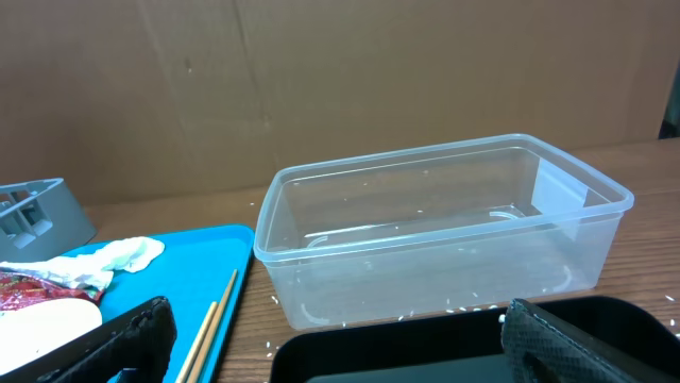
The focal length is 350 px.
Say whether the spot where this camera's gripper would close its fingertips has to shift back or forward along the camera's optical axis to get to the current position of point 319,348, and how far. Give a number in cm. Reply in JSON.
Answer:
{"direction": "forward", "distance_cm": 17.3}

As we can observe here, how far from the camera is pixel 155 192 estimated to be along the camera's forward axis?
67.6 centimetres

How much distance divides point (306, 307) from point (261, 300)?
0.270 feet

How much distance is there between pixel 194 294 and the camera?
1.291 ft

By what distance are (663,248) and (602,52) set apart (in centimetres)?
33.1

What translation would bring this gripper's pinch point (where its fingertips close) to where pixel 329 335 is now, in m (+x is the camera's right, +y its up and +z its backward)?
(-0.005, -0.077, -0.169)

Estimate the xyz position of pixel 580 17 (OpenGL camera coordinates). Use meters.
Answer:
(0.360, 0.254, -0.504)

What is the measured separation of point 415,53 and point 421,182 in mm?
227

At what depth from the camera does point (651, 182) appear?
0.465 metres

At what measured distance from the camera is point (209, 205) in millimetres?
613

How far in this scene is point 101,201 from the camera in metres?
0.694

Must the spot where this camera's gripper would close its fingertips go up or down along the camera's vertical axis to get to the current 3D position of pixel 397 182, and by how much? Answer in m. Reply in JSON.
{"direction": "up", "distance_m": 0.044}

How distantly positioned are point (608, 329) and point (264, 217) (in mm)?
293

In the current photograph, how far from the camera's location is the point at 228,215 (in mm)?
567

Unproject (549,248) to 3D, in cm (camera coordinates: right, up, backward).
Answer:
(17.5, -4.8, -28.1)

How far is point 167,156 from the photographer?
25.13 inches

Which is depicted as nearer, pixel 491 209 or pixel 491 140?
pixel 491 140

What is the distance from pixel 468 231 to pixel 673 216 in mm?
312

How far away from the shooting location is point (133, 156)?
642mm

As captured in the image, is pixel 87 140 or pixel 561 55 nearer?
pixel 561 55

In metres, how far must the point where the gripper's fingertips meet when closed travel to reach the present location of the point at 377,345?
0.194

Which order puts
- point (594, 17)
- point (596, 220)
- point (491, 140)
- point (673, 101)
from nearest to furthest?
point (596, 220)
point (491, 140)
point (594, 17)
point (673, 101)

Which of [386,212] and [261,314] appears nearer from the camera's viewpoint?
[261,314]

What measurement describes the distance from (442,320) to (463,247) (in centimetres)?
6.0

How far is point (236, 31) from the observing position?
1.742ft

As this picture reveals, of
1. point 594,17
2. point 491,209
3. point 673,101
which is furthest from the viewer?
point 673,101

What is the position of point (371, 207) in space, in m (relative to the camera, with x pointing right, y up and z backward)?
(0.045, -0.024, -0.453)
